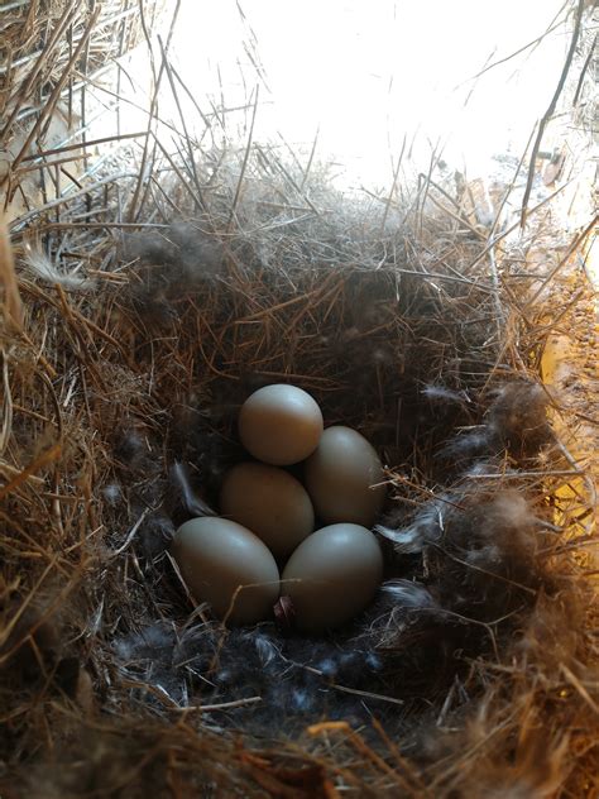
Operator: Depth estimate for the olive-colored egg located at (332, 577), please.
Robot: Maybe 0.524 meters.
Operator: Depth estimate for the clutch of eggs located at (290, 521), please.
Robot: Maybe 0.556 meters.
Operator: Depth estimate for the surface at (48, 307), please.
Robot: Maybe 0.513 meters.
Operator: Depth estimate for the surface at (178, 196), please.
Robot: Maybe 0.591 meters.
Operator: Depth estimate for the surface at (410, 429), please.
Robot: Maybe 0.582 meters.
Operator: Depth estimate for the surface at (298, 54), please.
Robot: Maybe 0.635 meters.
